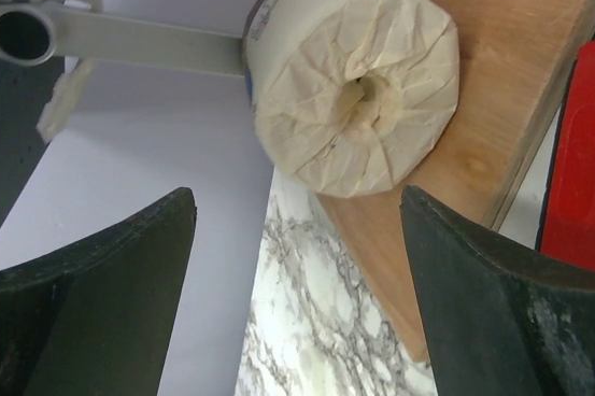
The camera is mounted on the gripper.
Does a band rising from the image's bottom edge touch the white roll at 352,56 before it touches the marble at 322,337? Return JSON.

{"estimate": "no"}

Was the camera aimed too far left to have the wooden board at 524,3 centred? Return JSON.

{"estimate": "yes"}

